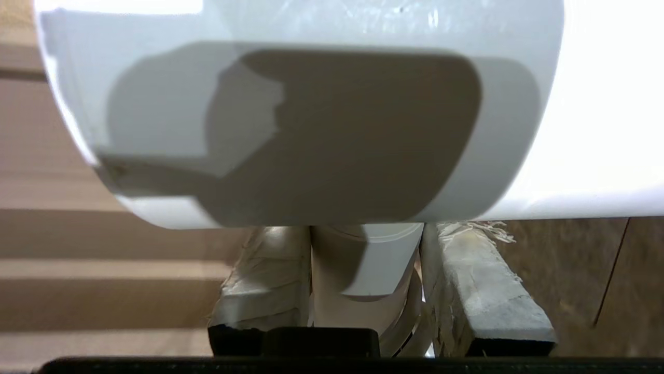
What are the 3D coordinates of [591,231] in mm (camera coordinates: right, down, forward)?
(234, 40, 300)

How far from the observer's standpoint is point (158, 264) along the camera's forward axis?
1.271ft

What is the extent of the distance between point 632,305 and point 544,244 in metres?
0.10

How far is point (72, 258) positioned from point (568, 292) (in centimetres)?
53.6

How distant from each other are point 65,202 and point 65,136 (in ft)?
0.24

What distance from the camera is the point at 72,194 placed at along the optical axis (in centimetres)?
37.4

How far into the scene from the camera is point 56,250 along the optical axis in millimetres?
377

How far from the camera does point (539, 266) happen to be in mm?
364

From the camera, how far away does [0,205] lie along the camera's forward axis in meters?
0.36

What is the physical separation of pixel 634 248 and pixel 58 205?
562 millimetres

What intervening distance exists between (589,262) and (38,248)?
1.882 ft

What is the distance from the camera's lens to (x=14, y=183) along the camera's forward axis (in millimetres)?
361

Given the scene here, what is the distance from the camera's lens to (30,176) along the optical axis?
0.36 m

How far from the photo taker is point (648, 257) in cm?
25.2

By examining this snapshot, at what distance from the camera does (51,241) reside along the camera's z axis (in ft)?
1.23

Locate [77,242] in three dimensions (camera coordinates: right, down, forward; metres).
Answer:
(-0.295, 0.063, 0.380)

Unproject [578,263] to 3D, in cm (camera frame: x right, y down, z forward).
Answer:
(23.2, 7.1, 31.3)

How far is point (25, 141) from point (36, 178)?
0.133 ft
